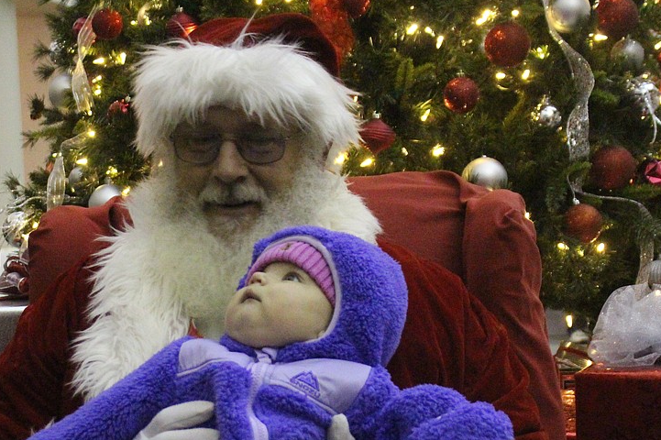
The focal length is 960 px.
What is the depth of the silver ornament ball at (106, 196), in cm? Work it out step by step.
Endpoints: (87, 205), (120, 188)
Real size ≈ 12.8 cm
Size in the image = √((120 − 87)² + (205 − 188)²) = 37 px
Distance from the camera = focal length × real size / size in the image = 960 × 12.8 / 37 = 332.1 cm
